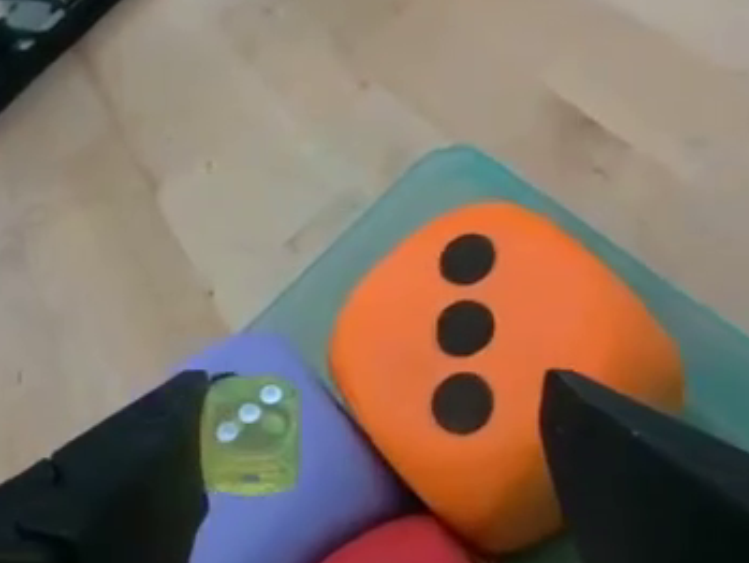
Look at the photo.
[INFO] the orange die seen at x=503, y=379 side relative to gripper (left/right): right
[INFO] fingers to the orange die seen at x=503, y=379 forward along the tool axis (cm): 6
